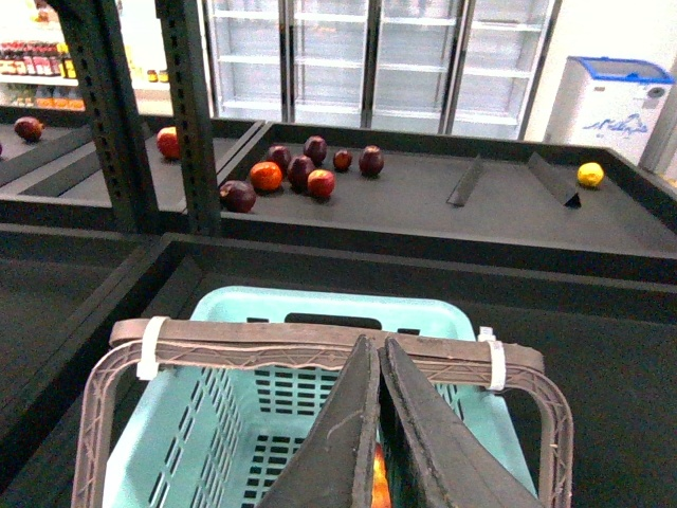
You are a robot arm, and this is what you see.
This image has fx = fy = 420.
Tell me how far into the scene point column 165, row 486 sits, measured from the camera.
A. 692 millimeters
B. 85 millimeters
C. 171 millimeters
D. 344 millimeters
D
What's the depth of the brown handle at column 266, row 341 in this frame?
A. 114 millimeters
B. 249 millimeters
B
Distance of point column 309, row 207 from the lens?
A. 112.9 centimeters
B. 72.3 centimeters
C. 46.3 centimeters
A
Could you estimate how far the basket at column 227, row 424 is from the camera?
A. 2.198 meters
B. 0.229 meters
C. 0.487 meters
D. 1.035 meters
C
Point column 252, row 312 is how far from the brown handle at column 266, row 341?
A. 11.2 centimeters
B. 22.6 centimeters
B
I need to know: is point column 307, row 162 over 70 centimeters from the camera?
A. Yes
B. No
A
